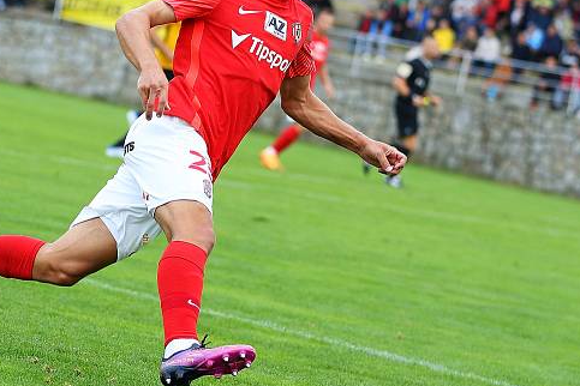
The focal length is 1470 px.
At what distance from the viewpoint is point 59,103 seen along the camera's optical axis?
1116 inches

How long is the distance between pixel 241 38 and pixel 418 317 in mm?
4363

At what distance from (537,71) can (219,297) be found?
2297 cm

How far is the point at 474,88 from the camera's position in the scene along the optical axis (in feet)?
104

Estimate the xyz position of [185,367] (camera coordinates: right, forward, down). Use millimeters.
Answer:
(-392, 5519, 656)

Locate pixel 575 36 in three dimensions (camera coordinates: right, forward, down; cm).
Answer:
(629, 3208, -345)

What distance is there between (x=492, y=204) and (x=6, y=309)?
1583 cm

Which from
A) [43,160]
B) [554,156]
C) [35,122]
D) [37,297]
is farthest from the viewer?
[554,156]

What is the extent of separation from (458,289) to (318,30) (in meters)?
10.2

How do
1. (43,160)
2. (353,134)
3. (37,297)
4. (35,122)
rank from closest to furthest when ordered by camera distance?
(353,134), (37,297), (43,160), (35,122)

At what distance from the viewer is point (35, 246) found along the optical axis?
640 centimetres

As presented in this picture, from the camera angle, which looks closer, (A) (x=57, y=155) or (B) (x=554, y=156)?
(A) (x=57, y=155)

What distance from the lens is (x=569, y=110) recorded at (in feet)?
98.4

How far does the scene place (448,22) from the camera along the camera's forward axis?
33.6 metres

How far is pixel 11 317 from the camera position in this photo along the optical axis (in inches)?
293

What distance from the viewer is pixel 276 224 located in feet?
47.3

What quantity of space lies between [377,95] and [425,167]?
1.94m

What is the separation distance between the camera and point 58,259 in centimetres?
626

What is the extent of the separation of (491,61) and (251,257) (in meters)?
19.5

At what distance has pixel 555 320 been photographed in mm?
11221

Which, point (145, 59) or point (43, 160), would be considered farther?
point (43, 160)

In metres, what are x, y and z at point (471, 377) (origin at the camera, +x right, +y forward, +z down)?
(1.00, 8.04, 1.01)

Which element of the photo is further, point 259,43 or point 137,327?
point 137,327
